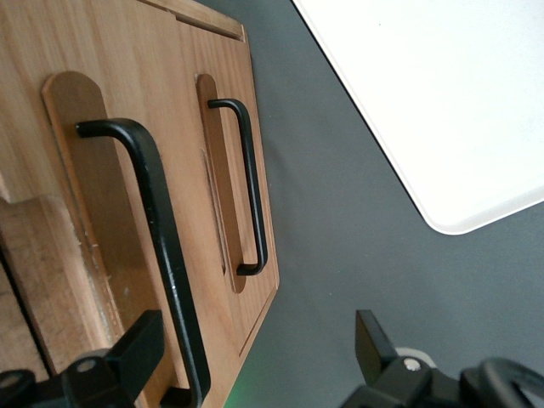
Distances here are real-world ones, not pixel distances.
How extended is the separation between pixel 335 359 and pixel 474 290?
0.227 metres

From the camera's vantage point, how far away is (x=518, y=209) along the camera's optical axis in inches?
13.87

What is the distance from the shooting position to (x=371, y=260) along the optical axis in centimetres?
43.0

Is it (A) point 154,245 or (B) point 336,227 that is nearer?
(A) point 154,245

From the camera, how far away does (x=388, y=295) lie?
0.440 m

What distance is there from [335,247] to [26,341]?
0.357m

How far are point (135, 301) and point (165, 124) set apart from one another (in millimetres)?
112

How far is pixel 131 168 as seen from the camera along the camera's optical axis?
0.173m

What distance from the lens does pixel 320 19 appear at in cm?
35.0

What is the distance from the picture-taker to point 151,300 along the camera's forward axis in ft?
0.607

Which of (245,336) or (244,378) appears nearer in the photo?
(245,336)

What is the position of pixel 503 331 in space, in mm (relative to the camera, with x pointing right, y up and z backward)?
(288, -161, -411)

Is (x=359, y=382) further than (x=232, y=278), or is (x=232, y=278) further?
(x=359, y=382)

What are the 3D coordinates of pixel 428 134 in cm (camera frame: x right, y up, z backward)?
(16.8, 7.7, -35.8)

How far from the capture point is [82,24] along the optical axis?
0.151 m

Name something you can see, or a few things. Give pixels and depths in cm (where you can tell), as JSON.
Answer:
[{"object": "identical handle", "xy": [252, 186], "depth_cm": 29.5}, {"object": "thin black wire handle", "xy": [166, 246]}]

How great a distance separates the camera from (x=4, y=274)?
0.124 m

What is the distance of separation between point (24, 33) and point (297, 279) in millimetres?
409
